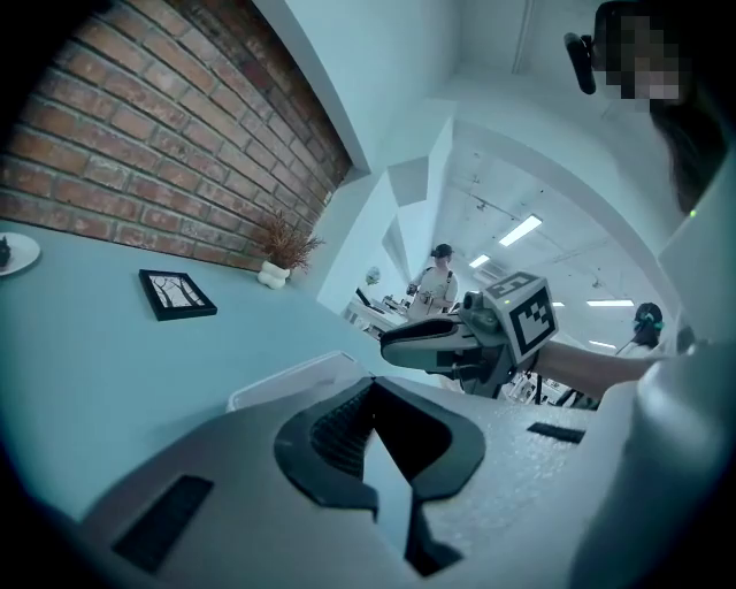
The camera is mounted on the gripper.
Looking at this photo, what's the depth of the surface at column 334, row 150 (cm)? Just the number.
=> 64.5
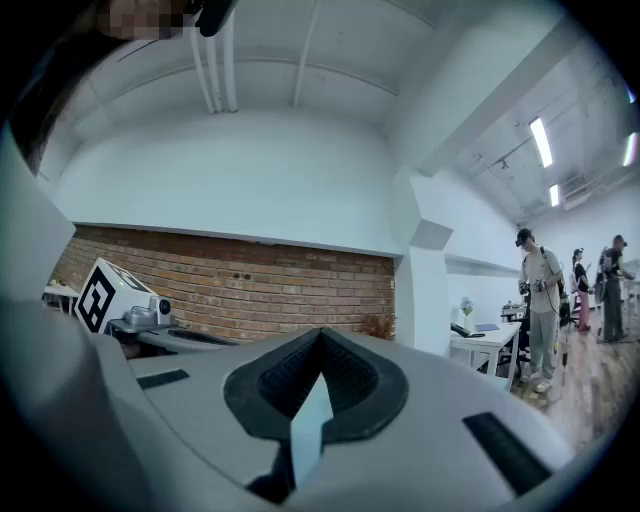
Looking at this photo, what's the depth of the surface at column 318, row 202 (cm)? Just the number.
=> 98.5
